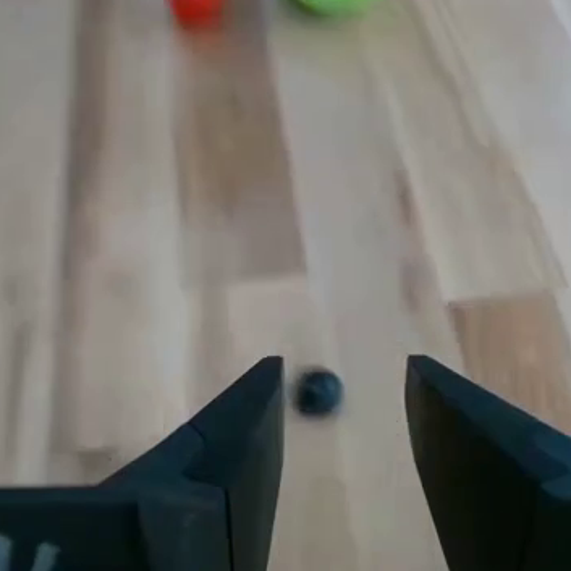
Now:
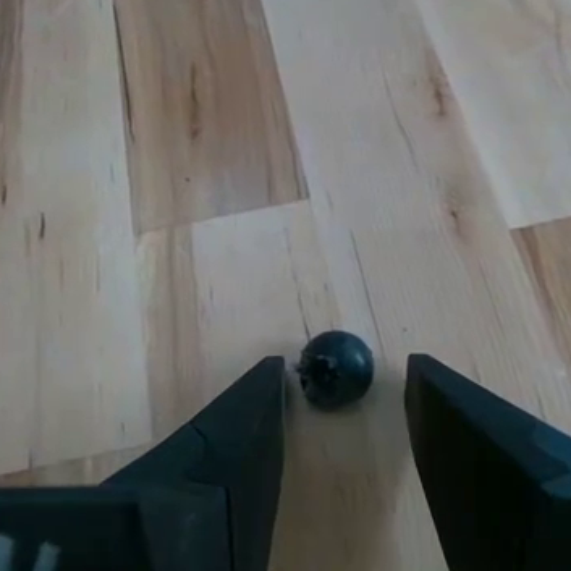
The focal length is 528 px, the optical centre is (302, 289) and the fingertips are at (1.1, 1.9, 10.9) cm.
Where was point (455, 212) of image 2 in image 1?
[410, 289]
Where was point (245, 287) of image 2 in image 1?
[259, 334]
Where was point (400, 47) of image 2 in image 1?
[380, 165]
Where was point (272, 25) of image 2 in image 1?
[290, 139]
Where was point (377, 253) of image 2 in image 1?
[353, 317]
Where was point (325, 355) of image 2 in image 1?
[313, 389]
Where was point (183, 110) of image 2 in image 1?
[221, 198]
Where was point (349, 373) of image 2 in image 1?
[328, 402]
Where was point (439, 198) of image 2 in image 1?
[399, 278]
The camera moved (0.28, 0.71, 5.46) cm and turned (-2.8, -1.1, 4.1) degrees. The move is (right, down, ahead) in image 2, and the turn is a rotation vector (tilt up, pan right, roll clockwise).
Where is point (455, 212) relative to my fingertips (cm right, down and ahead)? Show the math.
Match in image 1: (410, 289)
Lens distortion: small
Corrected for the turn = (410, 289) rotated by (2.8, 1.1, -4.1) degrees = (420, 255)
Disparity in y = 255 - 212 = 43 px
Pixels from centre = 255 - 289 = -34 px
Depth = (focal length × move down - pixels from centre × move ahead) / disparity = (528 × 0.71 - (-34) × 5.46) / 43 = (374.88 - (-185.64)) / 43 = 560.52 / 43 = 13.0 cm
Right of the camera = (x - centre x) × depth / focal length = (455 - 302) × 13.0 / 528 = 3.8 cm
Down from the camera = (y - centre y) × depth / focal length = (212 - 289) × 13.0 / 528 = -1.9 cm
Offset = (right, down, depth) - fingertips = (3.8, -1.9, 13.0) - (1.1, 1.9, 10.9) = (2.7, -3.8, 2.1) cm
Between the fingers? no
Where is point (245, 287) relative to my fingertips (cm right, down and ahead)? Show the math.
Match in image 1: (259, 334)
Lens distortion: small
Corrected for the turn = (259, 334) rotated by (2.8, 1.1, -4.1) degrees = (272, 311)
Disparity in x = 272 - 245 = 27 px
Pixels from centre = 272 - 302 = -30 px
Depth = (focal length × move right - pixels from centre × move ahead) / disparity = (528 × 0.28 - (-30) × 5.46) / 27 = (147.84 - (-163.8)) / 27 = 311.64 / 27 = 11.5 cm
Right of the camera = (x - centre x) × depth / focal length = (245 - 302) × 11.5 / 528 = -1.2 cm
Down from the camera = (y - centre y) × depth / focal length = (287 - 289) × 11.5 / 528 = 0.0 cm
Offset = (right, down, depth) - fingertips = (-1.2, 0.0, 11.5) - (1.1, 1.9, 10.9) = (-2.3, -1.9, 0.6) cm
Between the fingers? maybe
